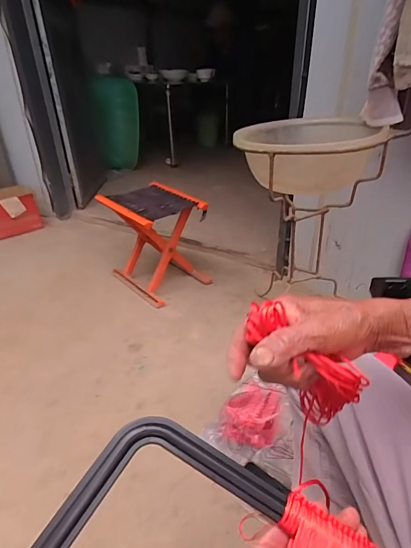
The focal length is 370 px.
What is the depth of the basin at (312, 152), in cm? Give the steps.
Edge pixels: (232, 143), (389, 139)
Physical size ≈ 36.5 cm
Apparent size = sqrt((389 - 232)^2 + (143 - 139)^2) = 157 px
Depth = focal length * physical size / apparent size = 370 * 36.5 / 157 = 86.0 cm
